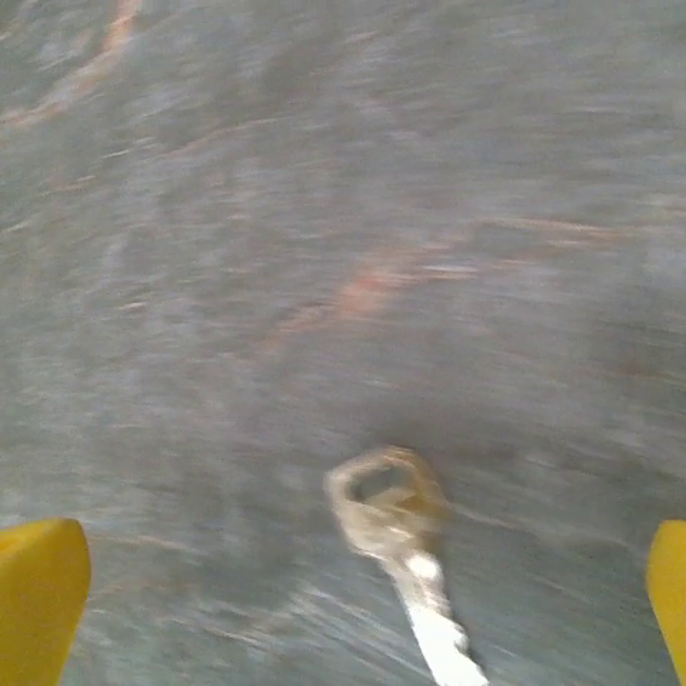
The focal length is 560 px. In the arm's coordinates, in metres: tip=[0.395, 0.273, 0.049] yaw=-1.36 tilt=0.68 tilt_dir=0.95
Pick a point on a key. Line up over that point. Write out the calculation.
Key: pixel (390, 529)
Going straight down, the gripper lands at: (432, 507)
Gap right in the picture: about -0.010 m
Gap up in the picture: about -0.005 m
Picture right, in the arm's axes = (cos(yaw), sin(yaw)) = (cos(-1.36), sin(-1.36)) = (0.209, -0.978)
Picture up, in the arm's axes = (-sin(yaw), cos(yaw)) = (0.978, 0.209)
Move = gap right * picture right + gap up * picture up = -0.010 * (0.209, -0.978) + (-0.005) * (0.978, 0.209) = (-0.007, 0.009) m
Goal = tip + move = (0.395, 0.273) + (-0.007, 0.009) = (0.388, 0.282) m
Distance to move = sqrt((-0.007)^2 + 0.009^2) = 0.011 m
Lined up before the move (within 0.02 m)? 0.011 < 0.02, so yes
